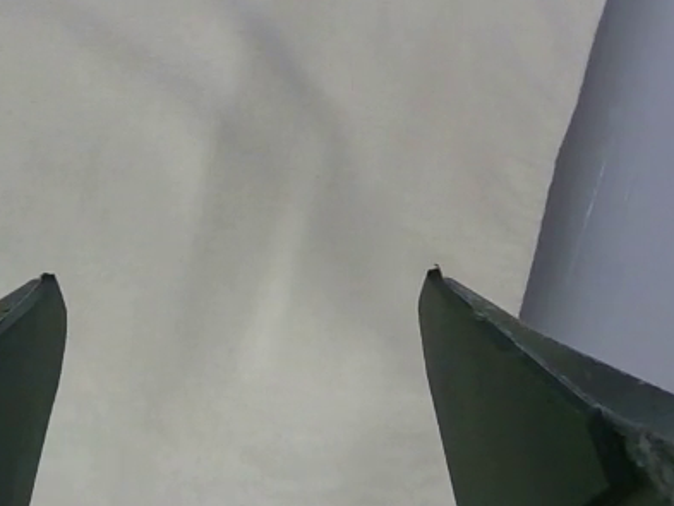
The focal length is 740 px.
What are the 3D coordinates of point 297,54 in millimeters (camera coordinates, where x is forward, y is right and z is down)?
(251, -14, -68)

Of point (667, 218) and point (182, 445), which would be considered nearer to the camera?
point (182, 445)

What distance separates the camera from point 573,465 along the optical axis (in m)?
0.09

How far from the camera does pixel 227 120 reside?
24.5 centimetres

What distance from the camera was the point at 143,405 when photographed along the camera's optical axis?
0.817 feet

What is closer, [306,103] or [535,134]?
[306,103]

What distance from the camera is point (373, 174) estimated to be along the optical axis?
26.9 centimetres

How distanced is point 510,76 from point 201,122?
0.392 feet

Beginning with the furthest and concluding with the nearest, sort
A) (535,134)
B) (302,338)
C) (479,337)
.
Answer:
(535,134), (302,338), (479,337)

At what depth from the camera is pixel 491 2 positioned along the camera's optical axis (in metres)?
0.28

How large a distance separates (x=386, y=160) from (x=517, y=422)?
176 mm

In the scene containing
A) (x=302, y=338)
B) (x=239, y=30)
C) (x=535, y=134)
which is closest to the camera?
(x=239, y=30)

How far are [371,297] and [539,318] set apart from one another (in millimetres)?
75

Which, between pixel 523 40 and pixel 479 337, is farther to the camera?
pixel 523 40

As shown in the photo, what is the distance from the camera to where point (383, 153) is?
0.27m

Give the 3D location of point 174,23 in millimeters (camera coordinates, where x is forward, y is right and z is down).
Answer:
(233, -53, -75)

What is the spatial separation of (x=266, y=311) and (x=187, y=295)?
2.9 cm

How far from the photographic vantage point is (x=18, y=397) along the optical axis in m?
0.12

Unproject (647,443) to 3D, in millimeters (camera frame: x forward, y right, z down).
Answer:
(73, 28, 17)

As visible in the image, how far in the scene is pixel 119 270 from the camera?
0.24 metres

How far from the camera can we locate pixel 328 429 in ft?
0.91

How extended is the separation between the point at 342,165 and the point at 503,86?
0.233ft

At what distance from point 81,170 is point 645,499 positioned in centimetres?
19.8
